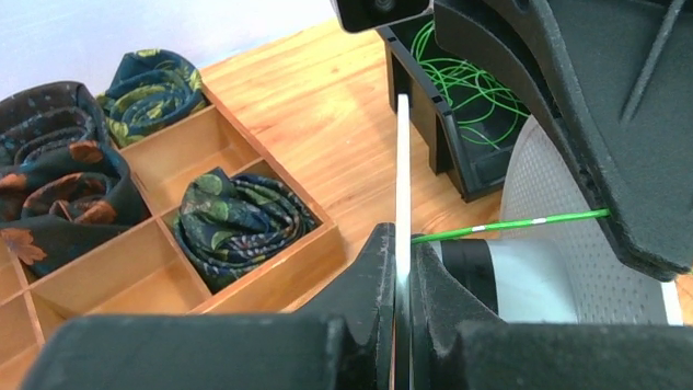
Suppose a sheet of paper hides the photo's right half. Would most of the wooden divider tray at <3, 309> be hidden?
No

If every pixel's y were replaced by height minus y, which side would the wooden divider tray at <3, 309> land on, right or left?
Left

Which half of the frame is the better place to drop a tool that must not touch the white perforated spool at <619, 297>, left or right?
Left

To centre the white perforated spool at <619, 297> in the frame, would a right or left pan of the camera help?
Right

